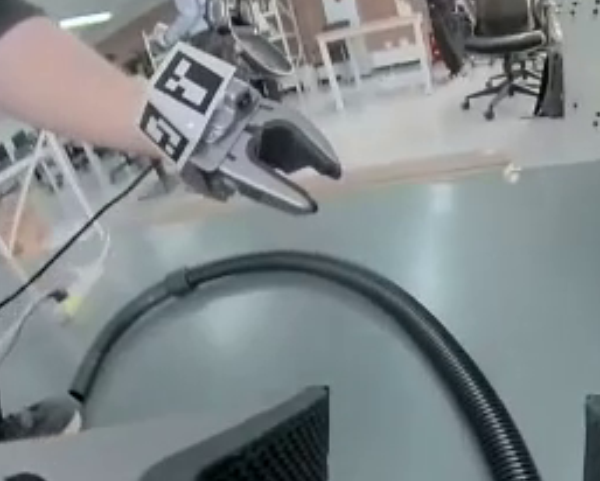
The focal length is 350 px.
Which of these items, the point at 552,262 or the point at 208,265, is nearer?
the point at 552,262

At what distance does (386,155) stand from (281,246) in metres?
1.471

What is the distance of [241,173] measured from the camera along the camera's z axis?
1.165 ft

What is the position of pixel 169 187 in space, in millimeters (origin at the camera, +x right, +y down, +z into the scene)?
(-1073, -410, 3050)

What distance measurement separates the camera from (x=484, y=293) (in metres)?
0.414

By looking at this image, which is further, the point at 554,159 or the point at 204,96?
the point at 554,159

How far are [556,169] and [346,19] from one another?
4802mm

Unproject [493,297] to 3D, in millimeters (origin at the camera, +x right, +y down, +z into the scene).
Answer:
(239, 77, 399)

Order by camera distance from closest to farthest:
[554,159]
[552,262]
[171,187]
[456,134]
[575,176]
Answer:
1. [552,262]
2. [575,176]
3. [554,159]
4. [456,134]
5. [171,187]

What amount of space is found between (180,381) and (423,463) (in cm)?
35.7

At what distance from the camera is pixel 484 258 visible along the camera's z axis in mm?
468

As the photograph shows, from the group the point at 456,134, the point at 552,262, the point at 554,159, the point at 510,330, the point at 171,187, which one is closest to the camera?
the point at 510,330

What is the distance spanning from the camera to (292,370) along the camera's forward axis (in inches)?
17.59

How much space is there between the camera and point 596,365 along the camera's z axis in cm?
25.8

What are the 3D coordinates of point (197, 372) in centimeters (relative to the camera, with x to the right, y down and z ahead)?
(-15.1, 18.1, 51.6)

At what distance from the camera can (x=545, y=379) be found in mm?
280

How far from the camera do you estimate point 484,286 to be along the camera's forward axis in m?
0.423

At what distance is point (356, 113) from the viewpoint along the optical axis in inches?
123.47

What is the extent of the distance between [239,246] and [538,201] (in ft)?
2.026

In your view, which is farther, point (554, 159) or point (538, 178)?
point (554, 159)

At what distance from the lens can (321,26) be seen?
4761mm

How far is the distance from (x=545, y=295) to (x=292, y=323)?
35.0 cm

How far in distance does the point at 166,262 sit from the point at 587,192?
922mm
